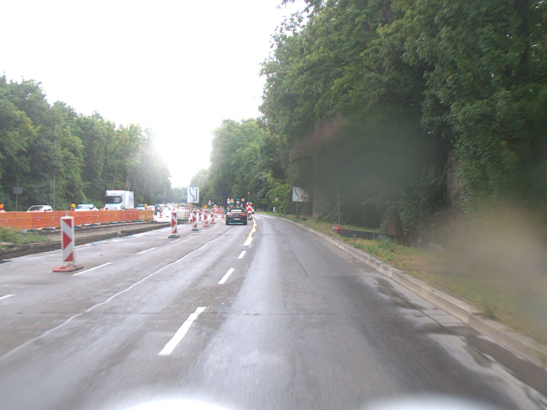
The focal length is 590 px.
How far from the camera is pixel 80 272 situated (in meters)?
14.4

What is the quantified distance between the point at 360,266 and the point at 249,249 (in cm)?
678

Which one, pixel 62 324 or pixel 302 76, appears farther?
pixel 302 76

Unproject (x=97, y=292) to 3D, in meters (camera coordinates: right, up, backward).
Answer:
(-3.22, -1.53, -10.95)

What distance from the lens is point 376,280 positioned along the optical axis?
12.5 meters

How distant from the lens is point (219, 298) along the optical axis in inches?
403

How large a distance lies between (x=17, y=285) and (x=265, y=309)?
565 centimetres

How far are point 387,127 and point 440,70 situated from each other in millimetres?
7709

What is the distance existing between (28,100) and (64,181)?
35.3ft

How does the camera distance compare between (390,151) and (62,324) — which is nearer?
(62,324)

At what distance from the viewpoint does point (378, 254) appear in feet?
56.7

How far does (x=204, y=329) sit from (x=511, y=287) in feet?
18.8

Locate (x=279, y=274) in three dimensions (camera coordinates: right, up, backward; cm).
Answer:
(15, -153, -1361)

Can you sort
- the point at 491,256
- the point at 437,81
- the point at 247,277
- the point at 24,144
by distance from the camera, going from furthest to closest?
1. the point at 24,144
2. the point at 491,256
3. the point at 437,81
4. the point at 247,277

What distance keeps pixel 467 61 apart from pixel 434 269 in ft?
15.3

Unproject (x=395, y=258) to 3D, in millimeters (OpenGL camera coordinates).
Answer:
(3169, -1331, -15192)

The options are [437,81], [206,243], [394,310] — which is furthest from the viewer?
[206,243]

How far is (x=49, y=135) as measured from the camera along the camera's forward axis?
213 ft

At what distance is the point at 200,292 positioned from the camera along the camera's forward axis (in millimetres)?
10910

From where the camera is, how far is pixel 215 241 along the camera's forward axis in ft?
85.9

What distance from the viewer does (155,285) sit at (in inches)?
464

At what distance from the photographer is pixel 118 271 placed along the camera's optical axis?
1446 centimetres
